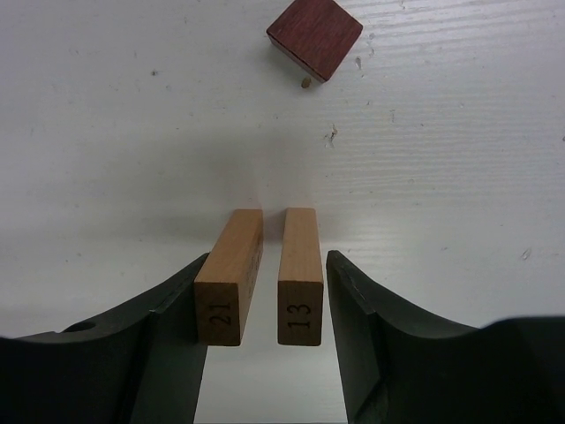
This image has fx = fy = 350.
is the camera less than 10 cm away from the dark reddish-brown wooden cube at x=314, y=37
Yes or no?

No

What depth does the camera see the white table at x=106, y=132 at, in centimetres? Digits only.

17.0

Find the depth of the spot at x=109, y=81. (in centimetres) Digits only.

16.2

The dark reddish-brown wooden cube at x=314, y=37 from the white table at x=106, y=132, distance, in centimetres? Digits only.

10.9

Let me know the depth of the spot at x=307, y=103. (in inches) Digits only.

6.4

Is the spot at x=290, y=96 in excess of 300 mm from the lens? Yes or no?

No

